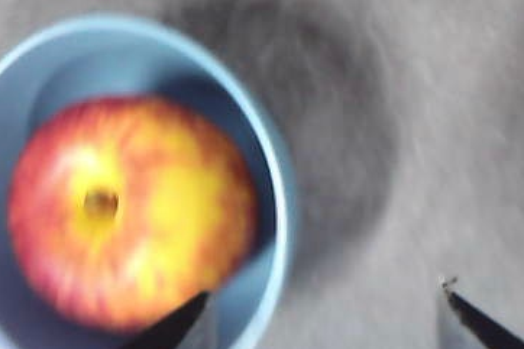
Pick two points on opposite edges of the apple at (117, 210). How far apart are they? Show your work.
Actual size ≈ 7.5 cm
Edges: (20, 264), (235, 146)
Size in the image = √((235 - 20)² + (264 - 146)²) = 245 px
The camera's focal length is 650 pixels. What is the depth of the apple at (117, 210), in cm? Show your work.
Depth = focal length · actual size / size in the image = 650 · 7.5 / 245 = 19.9 cm
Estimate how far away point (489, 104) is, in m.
0.221
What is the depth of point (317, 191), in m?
0.242
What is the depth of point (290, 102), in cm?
24.1
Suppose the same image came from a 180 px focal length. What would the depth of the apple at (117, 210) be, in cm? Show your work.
Depth = focal length · actual size / size in the image = 180 · 7.5 / 245 = 5.5 cm
